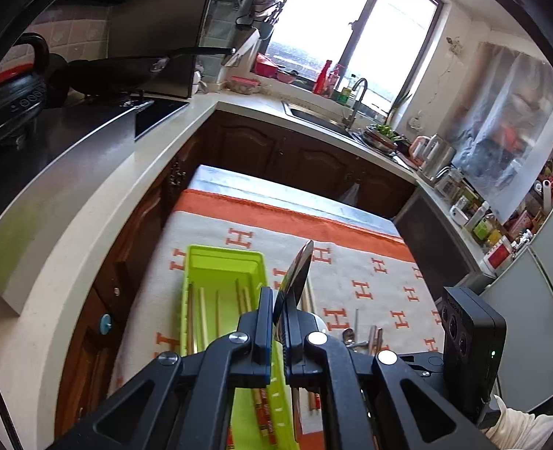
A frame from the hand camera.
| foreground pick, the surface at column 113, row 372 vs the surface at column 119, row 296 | the surface at column 113, row 372 |
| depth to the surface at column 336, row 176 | 41.6 in |
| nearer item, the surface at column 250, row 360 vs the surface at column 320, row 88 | the surface at column 250, row 360 |
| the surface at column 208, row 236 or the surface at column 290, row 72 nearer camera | the surface at column 208, row 236 |
